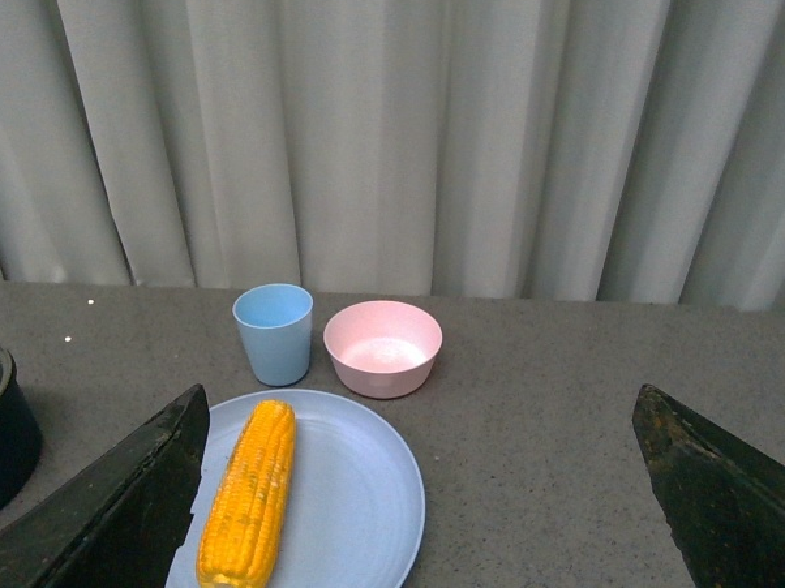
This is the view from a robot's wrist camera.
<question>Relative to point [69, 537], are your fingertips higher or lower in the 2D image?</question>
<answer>higher</answer>
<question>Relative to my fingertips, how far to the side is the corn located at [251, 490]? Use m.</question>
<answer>0.091 meters to the left</answer>
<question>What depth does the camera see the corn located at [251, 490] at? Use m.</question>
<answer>0.361 meters</answer>
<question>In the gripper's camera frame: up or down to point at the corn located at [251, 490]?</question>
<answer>down</answer>
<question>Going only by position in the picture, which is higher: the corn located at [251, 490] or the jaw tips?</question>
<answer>the jaw tips</answer>
